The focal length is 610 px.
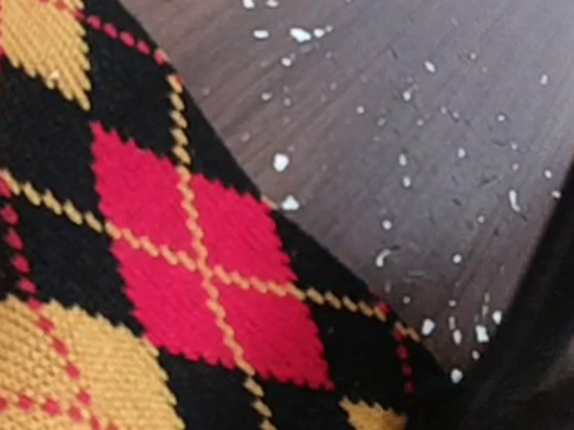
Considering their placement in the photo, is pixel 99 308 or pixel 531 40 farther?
pixel 531 40

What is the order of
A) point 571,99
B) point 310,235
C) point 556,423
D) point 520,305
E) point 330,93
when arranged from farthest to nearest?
1. point 571,99
2. point 330,93
3. point 310,235
4. point 520,305
5. point 556,423

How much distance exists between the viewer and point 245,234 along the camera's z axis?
107 millimetres

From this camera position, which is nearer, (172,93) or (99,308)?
(99,308)

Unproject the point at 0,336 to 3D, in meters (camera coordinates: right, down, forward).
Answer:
(-0.039, 0.016, 0.076)

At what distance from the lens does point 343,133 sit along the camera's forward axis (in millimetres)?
144

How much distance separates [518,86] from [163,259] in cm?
14.8

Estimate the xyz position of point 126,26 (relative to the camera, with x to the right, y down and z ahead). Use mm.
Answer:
(-30, -34, 107)

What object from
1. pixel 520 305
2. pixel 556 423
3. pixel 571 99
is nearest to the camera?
pixel 556 423

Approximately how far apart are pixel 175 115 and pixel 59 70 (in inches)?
0.88

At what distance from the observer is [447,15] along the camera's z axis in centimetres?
19.2

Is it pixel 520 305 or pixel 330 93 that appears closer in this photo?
pixel 520 305

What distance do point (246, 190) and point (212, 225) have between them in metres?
0.011

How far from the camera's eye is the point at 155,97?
10.6cm

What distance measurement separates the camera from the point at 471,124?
0.171 metres

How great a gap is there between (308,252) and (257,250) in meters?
0.011

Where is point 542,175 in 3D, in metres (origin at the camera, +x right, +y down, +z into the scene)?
(0.079, -0.013, 0.179)

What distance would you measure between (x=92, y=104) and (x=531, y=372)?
3.46 inches

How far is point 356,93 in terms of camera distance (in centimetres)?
15.2

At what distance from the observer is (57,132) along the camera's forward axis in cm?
9.4

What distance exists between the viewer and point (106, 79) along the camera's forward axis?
101 millimetres

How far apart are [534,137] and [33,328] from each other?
0.536ft

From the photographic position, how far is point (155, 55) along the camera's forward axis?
4.26 inches
